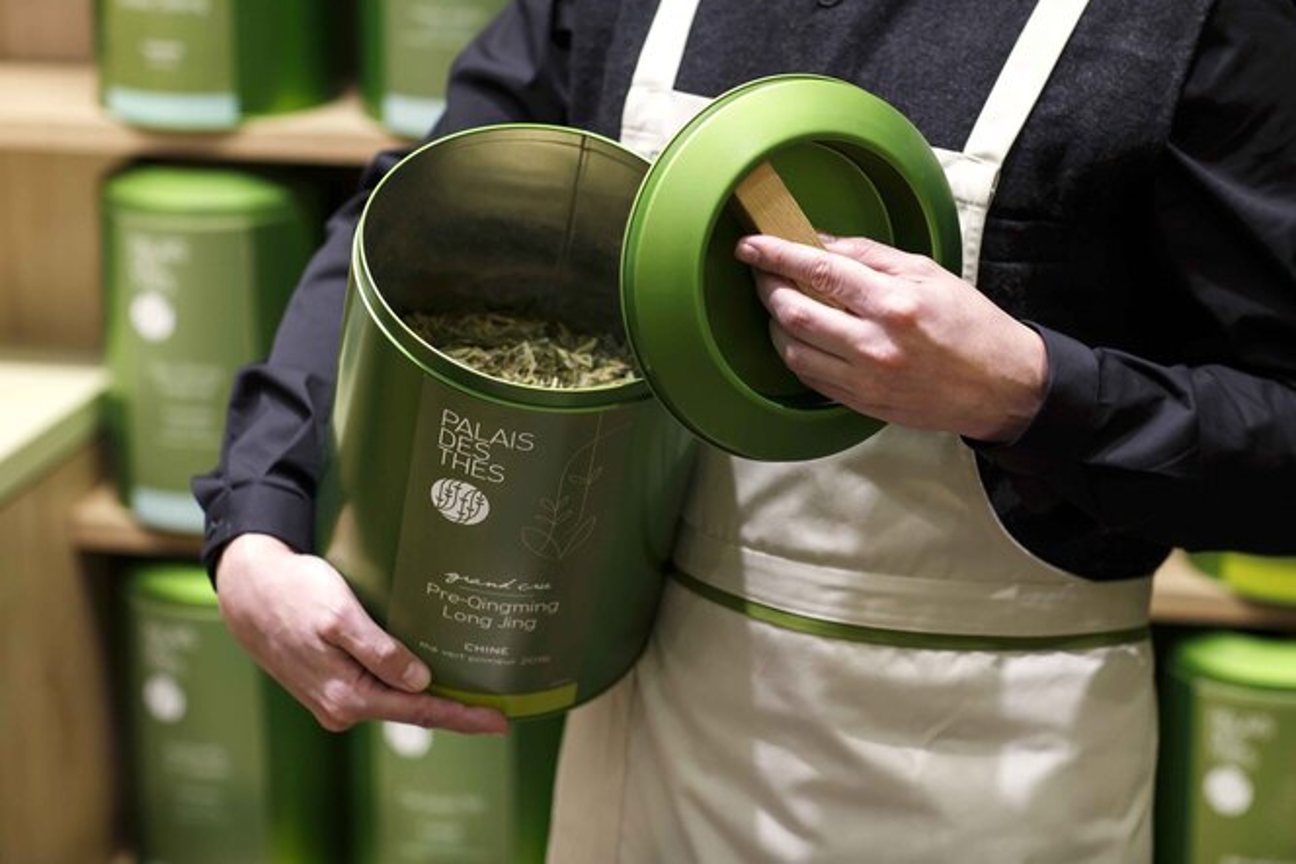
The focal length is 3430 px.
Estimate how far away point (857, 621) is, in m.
2.338
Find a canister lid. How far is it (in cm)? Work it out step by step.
Location: (719, 291)
Opposite edges: (688, 424), (848, 84)
Apparent size = sqrt((848 - 688)^2 + (424 - 84)^2) = 376 px
True size: about 22.5 cm
Distance from the camera = focal length * true size / apparent size = 3430 * 22.5 / 376 = 205.3 cm
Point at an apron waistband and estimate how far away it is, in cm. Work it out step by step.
Location: (902, 634)
Opposite edges: (672, 576), (1144, 638)
Apparent size = sqrt((1144 - 672)^2 + (638 - 576)^2) = 476 px
True size: about 32.5 cm
Distance from the camera = focal length * true size / apparent size = 3430 * 32.5 / 476 = 234.2 cm
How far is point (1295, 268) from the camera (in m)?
2.227
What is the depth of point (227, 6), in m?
3.379
